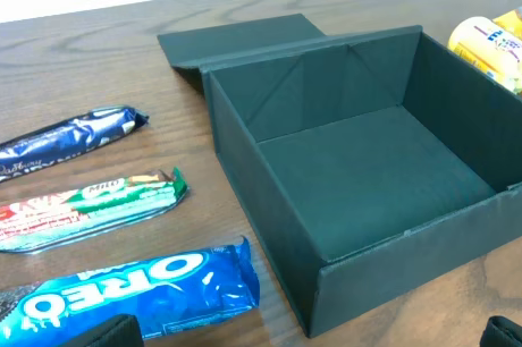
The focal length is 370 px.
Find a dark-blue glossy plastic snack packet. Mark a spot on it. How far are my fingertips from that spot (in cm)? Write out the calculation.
Where the fingertips would meet: pixel (304, 335), depth ≈ 9.5 cm
Dark-blue glossy plastic snack packet: pixel (67, 140), depth ≈ 29.3 cm
Forward = object depth − fingertip depth = 29.3 − 9.5 = 19.8 cm
Right of the fingertips ≈ -19.2 cm
Down from the fingertips ≈ -8.6 cm
Distance = √(forward² + right² + down²) = √(19.8² + (-19.2)² + (-8.6)²) = 28.9 cm
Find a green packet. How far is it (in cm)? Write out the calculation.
Location: (47, 221)
Opposite edges: (63, 192), (75, 241)
Span in the image = √((75 − 63)² + (241 − 192)²) = 50 px
Actual span ≈ 3.4 cm
Depth = focal length × actual span / span in the image = 370 × 3.4 / 50 = 25.2 cm
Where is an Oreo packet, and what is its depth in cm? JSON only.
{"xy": [185, 289], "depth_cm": 19.7}
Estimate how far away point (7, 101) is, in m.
0.353
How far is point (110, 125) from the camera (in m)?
0.306
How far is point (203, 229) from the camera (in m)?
0.267
